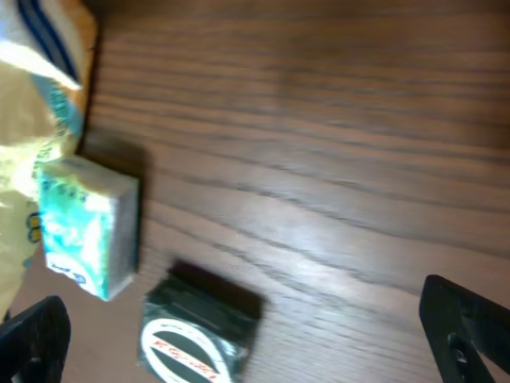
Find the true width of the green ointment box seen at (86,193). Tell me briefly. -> Close to 50 mm.
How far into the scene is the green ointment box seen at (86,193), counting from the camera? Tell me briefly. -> Looks like 172 mm.
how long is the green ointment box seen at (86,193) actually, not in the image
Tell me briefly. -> Maybe 74 mm.
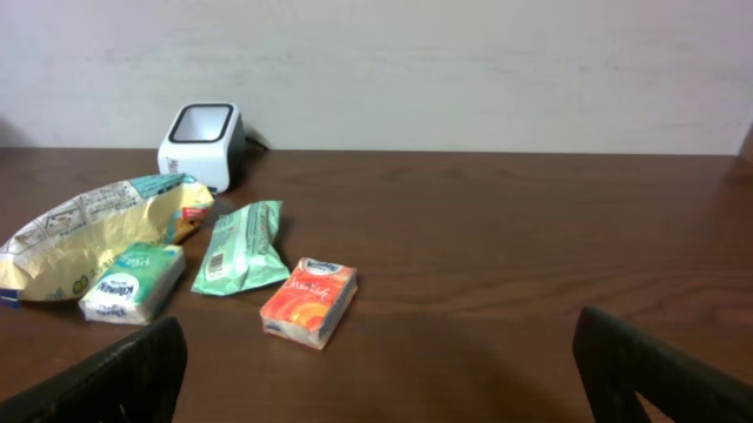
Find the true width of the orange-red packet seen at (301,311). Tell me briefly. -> Close to 53 mm.
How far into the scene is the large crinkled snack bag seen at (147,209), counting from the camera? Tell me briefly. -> Looks like 357 mm.
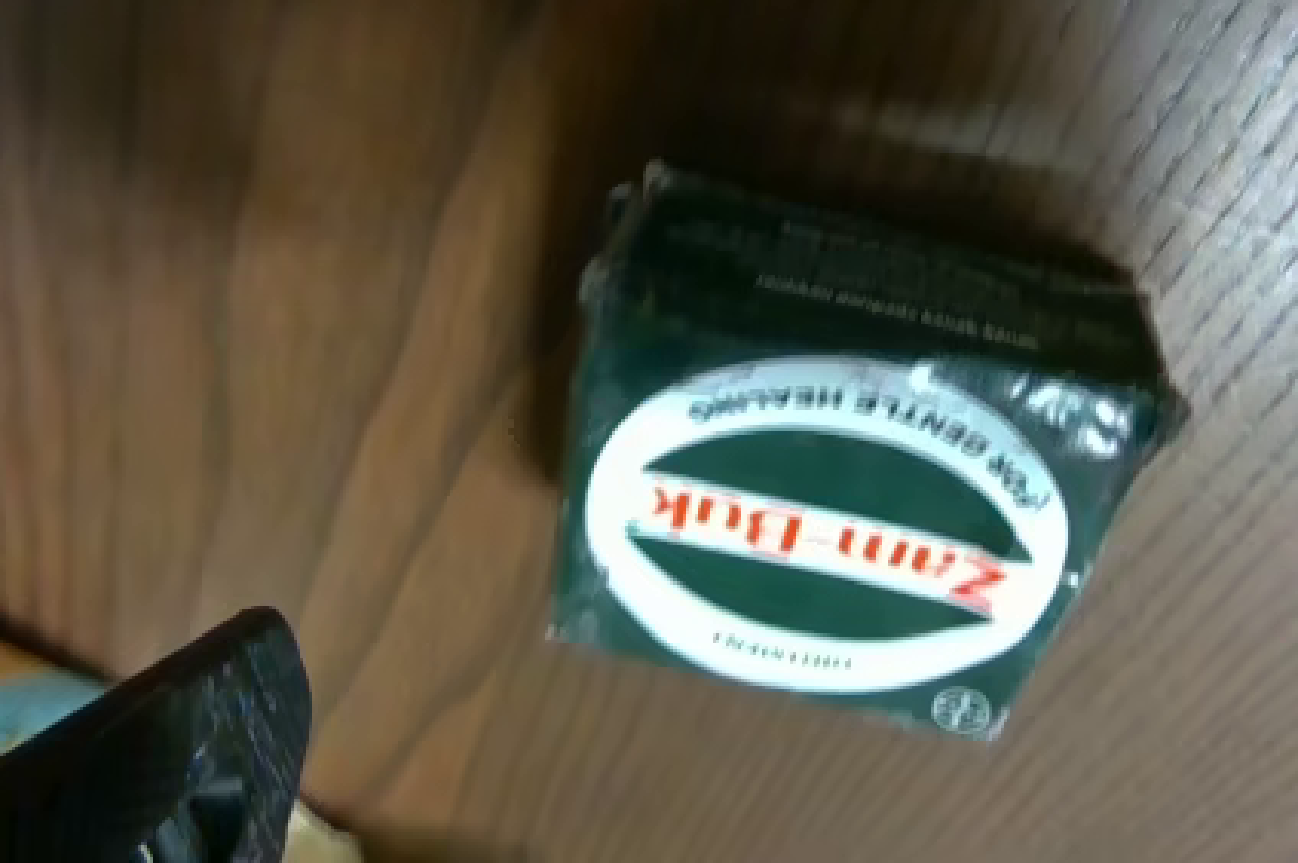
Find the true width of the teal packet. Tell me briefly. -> Close to 61 mm.
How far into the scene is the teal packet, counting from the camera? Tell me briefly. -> Looks like 104 mm.
